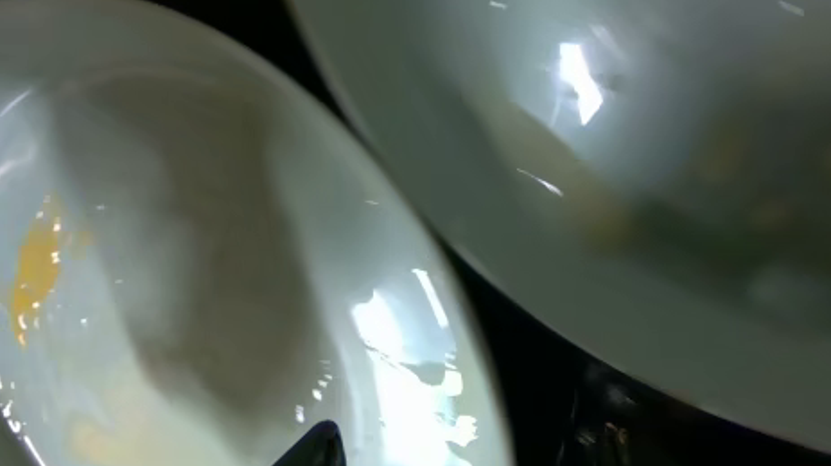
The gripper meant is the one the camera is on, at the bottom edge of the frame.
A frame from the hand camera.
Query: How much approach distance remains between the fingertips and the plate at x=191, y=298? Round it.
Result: Close to 5 cm.
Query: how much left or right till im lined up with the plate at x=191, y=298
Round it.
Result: It's 7 cm to the left.
